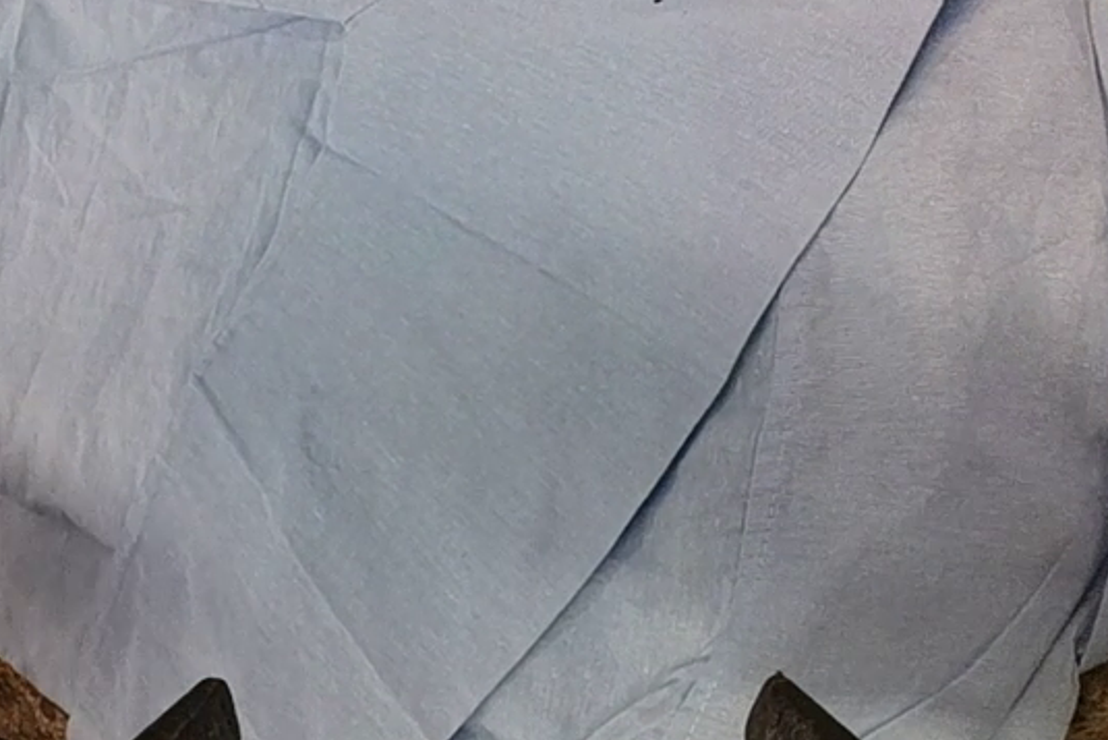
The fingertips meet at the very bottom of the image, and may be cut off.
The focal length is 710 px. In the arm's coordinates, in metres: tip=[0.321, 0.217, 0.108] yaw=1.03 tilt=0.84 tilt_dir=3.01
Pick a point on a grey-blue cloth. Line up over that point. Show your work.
Grey-blue cloth: pixel (498, 330)
Going straight down, the gripper lands at: (631, 658)
Offset right in the image ≈ -0.037 m
Offset up in the image ≈ 0.094 m
Image right, in the arm's axes = (cos(yaw), sin(yaw)) = (cos(1.03), sin(1.03)) = (0.515, 0.857)
Image up, in the arm's axes = (-sin(yaw), cos(yaw)) = (-0.857, 0.515)
Move = offset right · image right + offset up · image up = -0.037 · (0.515, 0.857) + 0.094 · (-0.857, 0.515) = (-0.100, 0.017) m
Target = tip + move = (0.321, 0.217) + (-0.100, 0.017) = (0.221, 0.234) m
Distance to move = √((-0.100)² + 0.017²) = 0.101 m
Already lined up (within 0.02 m)? 0.101 ≥ 0.02, so no
